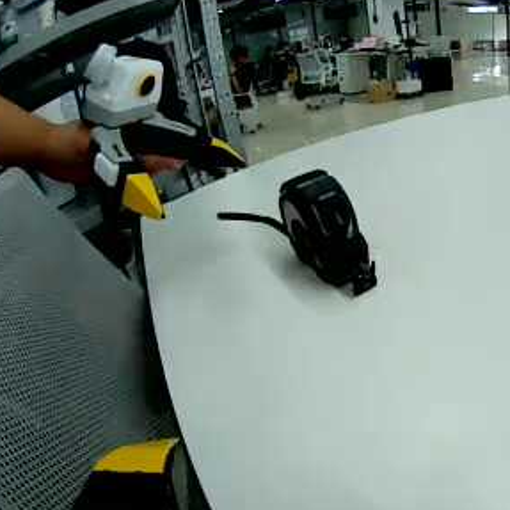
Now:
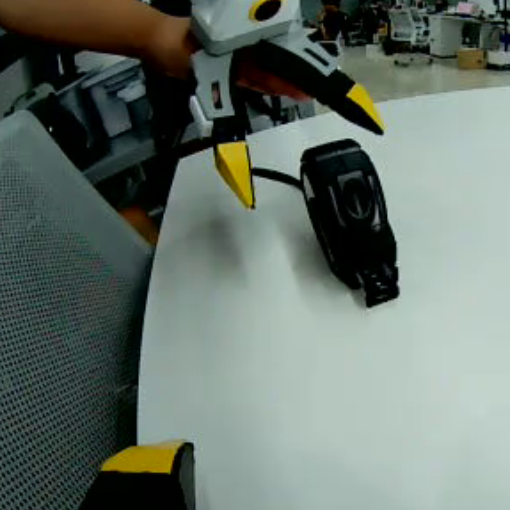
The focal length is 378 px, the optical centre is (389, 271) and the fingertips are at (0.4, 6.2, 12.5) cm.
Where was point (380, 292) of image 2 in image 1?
[365, 281]
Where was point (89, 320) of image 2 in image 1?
[104, 358]
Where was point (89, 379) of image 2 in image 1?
[115, 413]
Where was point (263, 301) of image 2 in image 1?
[264, 307]
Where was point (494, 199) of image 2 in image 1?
[433, 207]
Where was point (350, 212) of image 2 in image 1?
[333, 222]
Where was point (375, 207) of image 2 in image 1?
[349, 218]
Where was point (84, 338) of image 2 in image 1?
[103, 375]
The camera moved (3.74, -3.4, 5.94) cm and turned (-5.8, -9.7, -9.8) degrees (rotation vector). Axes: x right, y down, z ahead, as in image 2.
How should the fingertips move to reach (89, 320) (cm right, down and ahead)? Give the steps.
Same point in image 1: (104, 358)
Lens distortion: too large to triangulate
Depth by eye ≈ 21.8 cm
Right of the camera ≈ -22.7 cm
Down from the camera ≈ 3.7 cm
From the fingertips = (right, down, depth) - fingertips = (-22.7, 3.7, 21.8) - (0.4, 6.2, 12.5) = (-23.1, -2.5, 9.3) cm
Would closing now pinch that exact spot? no
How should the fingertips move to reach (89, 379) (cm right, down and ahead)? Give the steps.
Same point in image 1: (115, 413)
Lens distortion: too large to triangulate
Depth by eye ≈ 19.2 cm
Right of the camera ≈ -20.7 cm
Down from the camera ≈ 7.4 cm
From the fingertips = (right, down, depth) - fingertips = (-20.7, 7.4, 19.2) - (0.4, 6.2, 12.5) = (-21.1, 1.2, 6.7) cm
Would closing now pinch that exact spot? no
